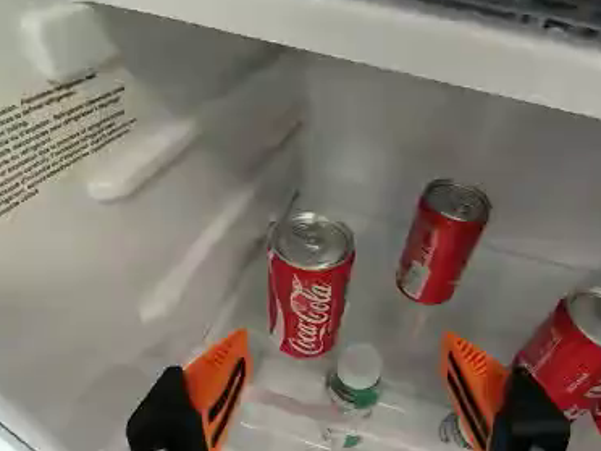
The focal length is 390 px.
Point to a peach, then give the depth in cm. I can't see the peach here.
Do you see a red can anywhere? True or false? true
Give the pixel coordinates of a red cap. I don't see a red cap.
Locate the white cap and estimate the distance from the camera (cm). 354,370, 34.5 centimeters
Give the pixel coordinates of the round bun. I can't spot any round bun.
